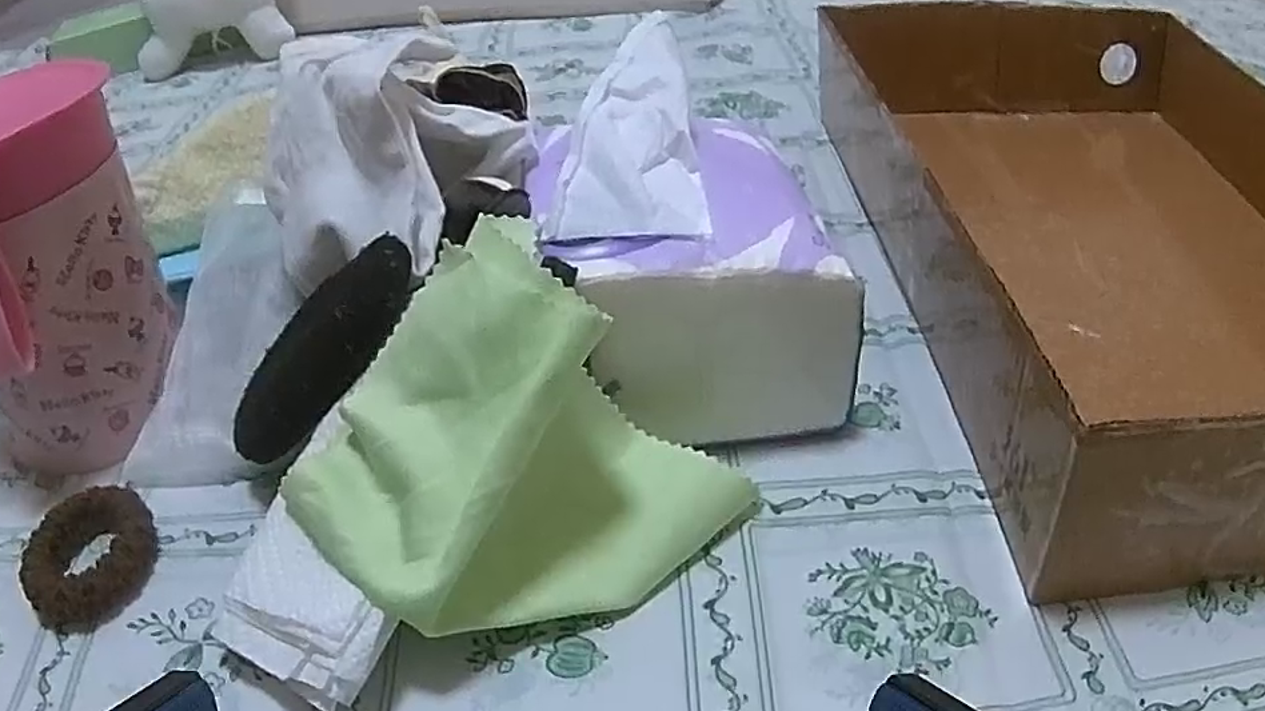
(1) For the folded white towel located at x=307, y=615 to reach the cardboard box located at x=1201, y=282, which vertical direction in the image does it need to move?
Solution: up
(2) camera fixed. does the cardboard box located at x=1201, y=282 move left or right to get centred horizontally?
Solution: left
(3) If the fingers spread to 1.4 inches, is the green cloth located at x=507, y=442 too wide for them?
Solution: Yes
(4) in the photo, does the folded white towel located at x=307, y=615 have to go down or up to get to the green cloth located at x=507, y=442?
Solution: up
(5) Which way does the folded white towel located at x=307, y=615 have to go in the picture to reach the tissue box located at x=721, y=308? Up or down?
Solution: up
